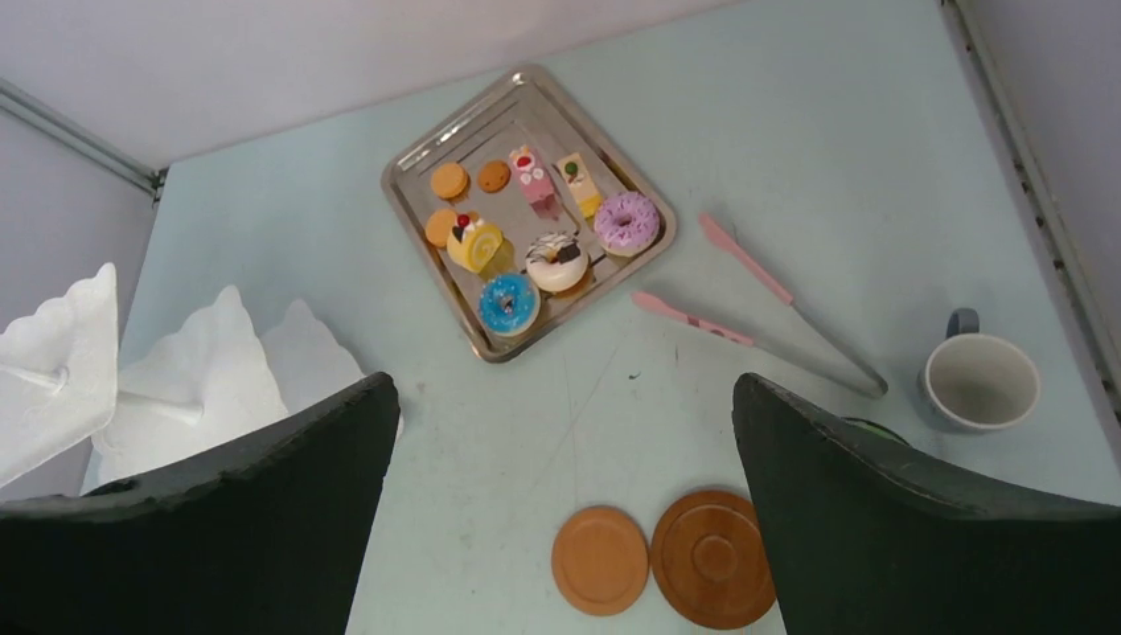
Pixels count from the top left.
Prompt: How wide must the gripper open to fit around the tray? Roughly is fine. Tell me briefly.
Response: Looks like 26 cm.

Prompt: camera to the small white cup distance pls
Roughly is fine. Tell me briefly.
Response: 42 cm from the camera.

